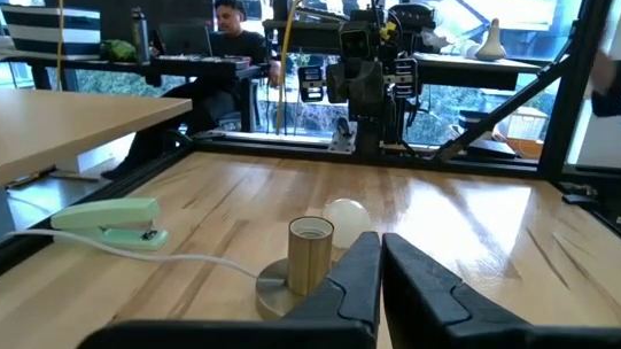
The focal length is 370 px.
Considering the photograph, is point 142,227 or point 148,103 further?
point 148,103

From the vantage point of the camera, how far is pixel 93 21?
91.69 inches

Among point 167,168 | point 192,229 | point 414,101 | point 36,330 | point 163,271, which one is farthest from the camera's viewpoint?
point 167,168

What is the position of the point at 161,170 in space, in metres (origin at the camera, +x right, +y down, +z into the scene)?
(-0.266, -0.007, 0.685)

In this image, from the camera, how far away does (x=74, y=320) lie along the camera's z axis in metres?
0.331

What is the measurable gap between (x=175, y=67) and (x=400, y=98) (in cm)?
196.3

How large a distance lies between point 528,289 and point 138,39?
2.368 meters

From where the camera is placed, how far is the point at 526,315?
0.343 m

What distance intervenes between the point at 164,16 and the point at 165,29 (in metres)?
0.430

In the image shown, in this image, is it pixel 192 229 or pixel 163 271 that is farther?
pixel 192 229

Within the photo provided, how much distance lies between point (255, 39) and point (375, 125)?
2.036 m

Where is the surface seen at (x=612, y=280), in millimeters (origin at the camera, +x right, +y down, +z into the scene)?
(349, 122, 399)

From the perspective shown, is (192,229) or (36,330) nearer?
(36,330)

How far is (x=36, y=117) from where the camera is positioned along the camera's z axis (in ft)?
2.412

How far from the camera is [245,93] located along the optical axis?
2.545 m

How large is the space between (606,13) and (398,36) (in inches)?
14.20

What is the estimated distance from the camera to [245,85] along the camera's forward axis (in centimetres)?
253.0

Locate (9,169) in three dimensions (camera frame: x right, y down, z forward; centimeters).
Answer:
(-38.2, -0.6, 49.6)

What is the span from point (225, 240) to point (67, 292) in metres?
0.165

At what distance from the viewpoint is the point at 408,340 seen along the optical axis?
72 mm

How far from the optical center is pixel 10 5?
2.224 meters

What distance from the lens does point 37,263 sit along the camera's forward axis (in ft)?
1.333

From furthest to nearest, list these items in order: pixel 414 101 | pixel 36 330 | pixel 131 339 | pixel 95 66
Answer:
1. pixel 95 66
2. pixel 414 101
3. pixel 36 330
4. pixel 131 339
